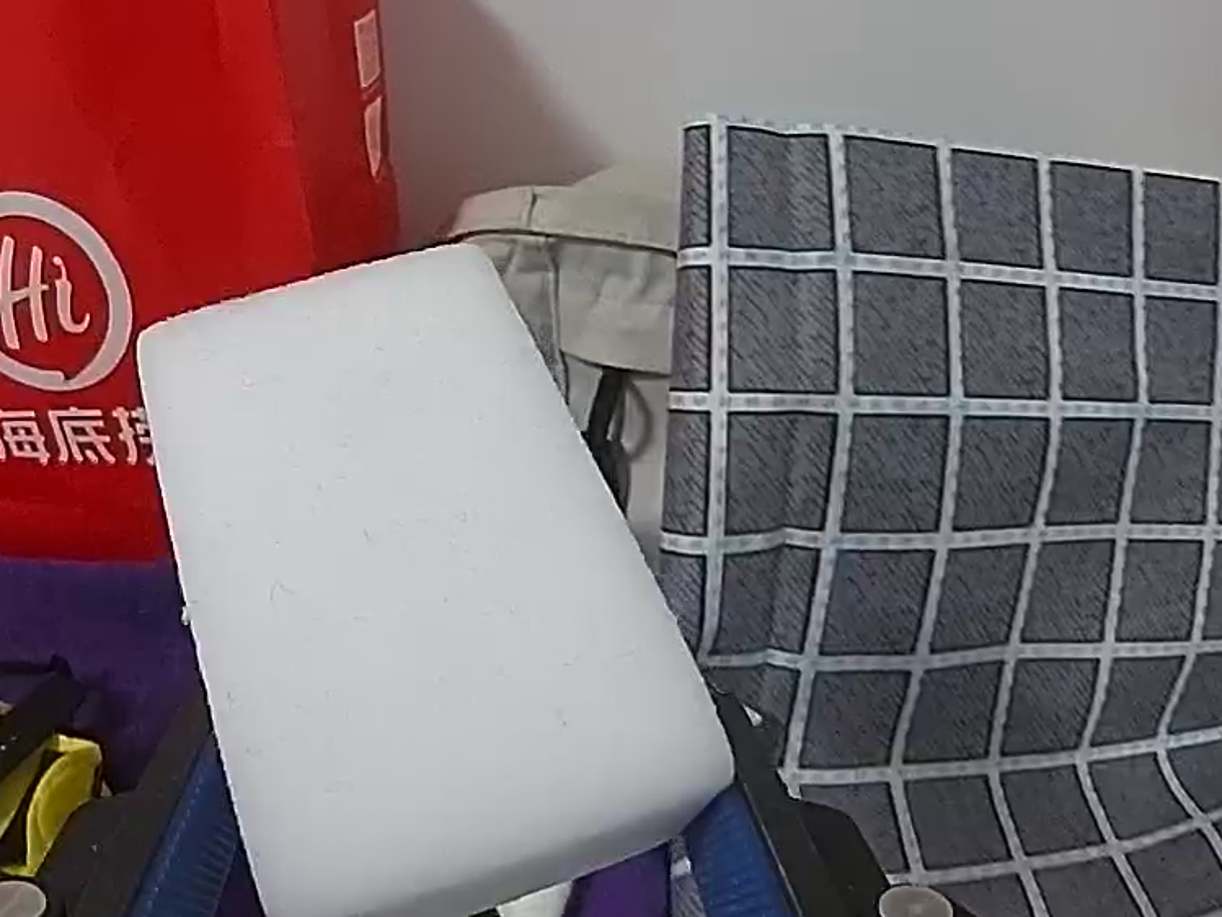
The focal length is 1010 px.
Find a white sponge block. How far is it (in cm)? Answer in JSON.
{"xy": [456, 691], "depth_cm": 9.9}
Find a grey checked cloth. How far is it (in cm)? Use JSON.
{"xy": [991, 514], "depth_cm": 29.2}
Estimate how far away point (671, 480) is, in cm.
30.1
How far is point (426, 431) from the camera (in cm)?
11.4
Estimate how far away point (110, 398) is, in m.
0.374
